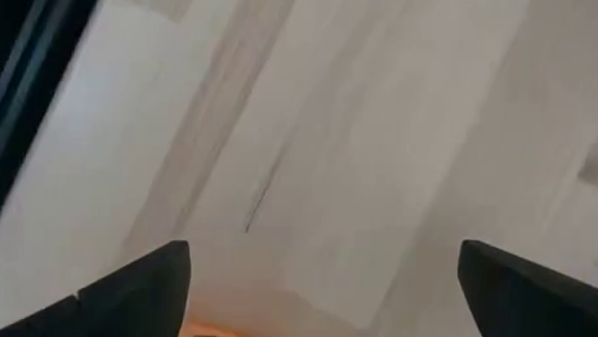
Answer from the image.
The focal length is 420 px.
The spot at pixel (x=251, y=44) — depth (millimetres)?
197 millimeters
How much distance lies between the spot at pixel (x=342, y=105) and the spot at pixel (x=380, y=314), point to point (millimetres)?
93 millimeters
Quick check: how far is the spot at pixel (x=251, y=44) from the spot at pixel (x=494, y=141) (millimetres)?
115 millimeters
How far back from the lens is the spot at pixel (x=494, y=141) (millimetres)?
178 millimeters
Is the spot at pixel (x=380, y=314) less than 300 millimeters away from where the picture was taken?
yes
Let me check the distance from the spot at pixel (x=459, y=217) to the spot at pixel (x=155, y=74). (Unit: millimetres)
154 millimeters
